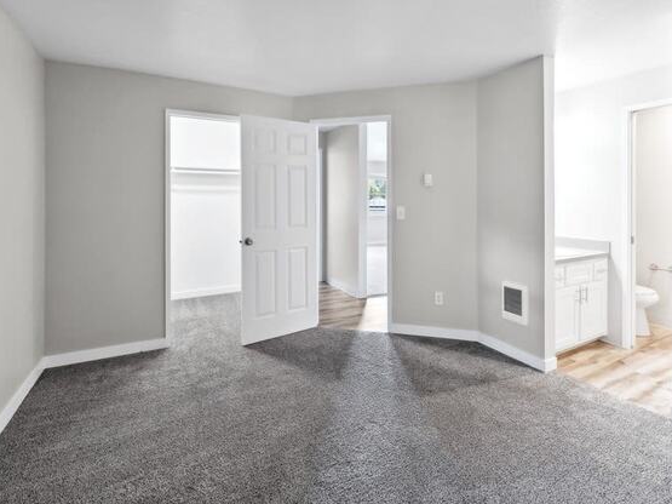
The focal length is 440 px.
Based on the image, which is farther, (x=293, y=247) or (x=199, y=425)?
(x=293, y=247)

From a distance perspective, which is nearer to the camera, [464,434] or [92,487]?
[92,487]

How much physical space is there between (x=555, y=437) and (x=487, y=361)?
1.14 metres

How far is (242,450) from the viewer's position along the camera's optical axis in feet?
7.35

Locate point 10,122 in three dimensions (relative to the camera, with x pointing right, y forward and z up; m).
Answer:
(-1.90, 2.63, 0.75)

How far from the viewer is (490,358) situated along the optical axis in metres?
3.50

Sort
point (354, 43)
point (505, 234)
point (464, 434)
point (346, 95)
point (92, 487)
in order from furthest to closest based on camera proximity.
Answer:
point (346, 95)
point (505, 234)
point (354, 43)
point (464, 434)
point (92, 487)

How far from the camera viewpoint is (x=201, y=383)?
3.10 meters

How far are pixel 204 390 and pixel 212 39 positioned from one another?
2329mm

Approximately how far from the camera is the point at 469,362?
134 inches

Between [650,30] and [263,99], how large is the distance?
10.1 ft

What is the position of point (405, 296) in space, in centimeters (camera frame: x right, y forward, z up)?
(66, 416, -42)

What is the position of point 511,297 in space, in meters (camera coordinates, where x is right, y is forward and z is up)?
(1.43, 3.54, -0.37)

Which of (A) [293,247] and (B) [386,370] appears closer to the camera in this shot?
(B) [386,370]

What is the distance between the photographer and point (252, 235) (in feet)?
12.8

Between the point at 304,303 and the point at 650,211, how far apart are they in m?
3.57

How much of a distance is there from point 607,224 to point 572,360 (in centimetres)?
129

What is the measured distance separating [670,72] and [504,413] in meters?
2.91

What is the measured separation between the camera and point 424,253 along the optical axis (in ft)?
13.3

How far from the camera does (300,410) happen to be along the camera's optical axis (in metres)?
2.66

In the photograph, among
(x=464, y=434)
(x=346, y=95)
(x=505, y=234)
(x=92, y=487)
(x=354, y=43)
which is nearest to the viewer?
(x=92, y=487)

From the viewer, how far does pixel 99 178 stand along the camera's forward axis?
355cm

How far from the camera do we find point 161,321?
3.85 m
